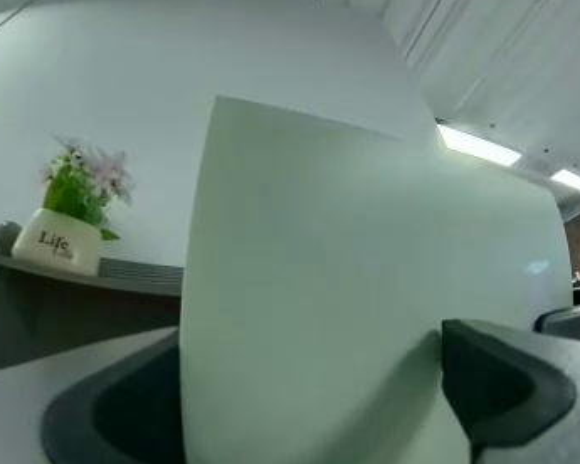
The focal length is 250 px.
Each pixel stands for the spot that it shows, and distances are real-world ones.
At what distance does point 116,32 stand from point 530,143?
4057mm

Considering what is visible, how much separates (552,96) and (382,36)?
89.91 inches

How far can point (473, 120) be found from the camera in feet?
6.820

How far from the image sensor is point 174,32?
74.9cm

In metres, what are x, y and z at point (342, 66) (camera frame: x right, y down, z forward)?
(0.189, -0.643, 0.847)

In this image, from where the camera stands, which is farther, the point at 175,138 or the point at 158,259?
the point at 175,138

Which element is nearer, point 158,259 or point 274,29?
point 158,259

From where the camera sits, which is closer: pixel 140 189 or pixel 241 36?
pixel 140 189

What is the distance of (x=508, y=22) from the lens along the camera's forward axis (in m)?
1.104

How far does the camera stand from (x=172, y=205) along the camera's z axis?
49.4 centimetres

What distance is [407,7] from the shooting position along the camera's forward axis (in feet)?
3.955

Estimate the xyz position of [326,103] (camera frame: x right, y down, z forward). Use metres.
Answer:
(0.109, -0.403, 0.725)

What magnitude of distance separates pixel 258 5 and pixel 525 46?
2.171m

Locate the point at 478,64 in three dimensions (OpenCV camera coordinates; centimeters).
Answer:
(155.7, -140.0, 150.3)

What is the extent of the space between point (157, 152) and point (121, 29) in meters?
0.690

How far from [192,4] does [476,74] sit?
2.237 metres

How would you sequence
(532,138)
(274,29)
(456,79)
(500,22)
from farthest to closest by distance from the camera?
(532,138)
(456,79)
(500,22)
(274,29)

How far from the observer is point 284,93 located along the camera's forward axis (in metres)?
0.708

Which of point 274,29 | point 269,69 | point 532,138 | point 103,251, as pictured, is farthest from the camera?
point 532,138

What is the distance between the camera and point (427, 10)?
1199mm

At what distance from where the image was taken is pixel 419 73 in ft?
5.534

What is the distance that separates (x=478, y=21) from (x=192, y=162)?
7.172 ft

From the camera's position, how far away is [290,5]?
1.036 metres
